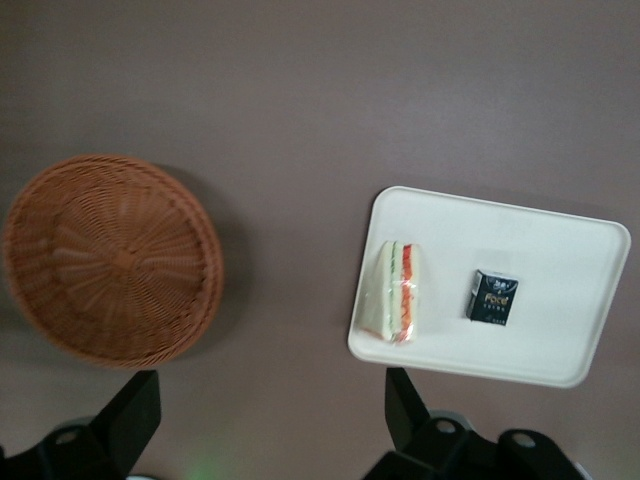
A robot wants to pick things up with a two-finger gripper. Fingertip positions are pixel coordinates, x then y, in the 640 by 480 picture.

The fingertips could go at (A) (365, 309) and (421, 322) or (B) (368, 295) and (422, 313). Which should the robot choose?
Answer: A

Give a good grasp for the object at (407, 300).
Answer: [[371, 310], [418, 317]]

